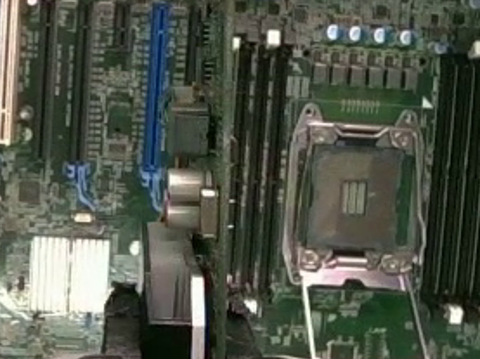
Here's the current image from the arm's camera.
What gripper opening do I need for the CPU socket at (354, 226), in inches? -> 3.0 in
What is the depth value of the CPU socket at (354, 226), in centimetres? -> 38.4 cm
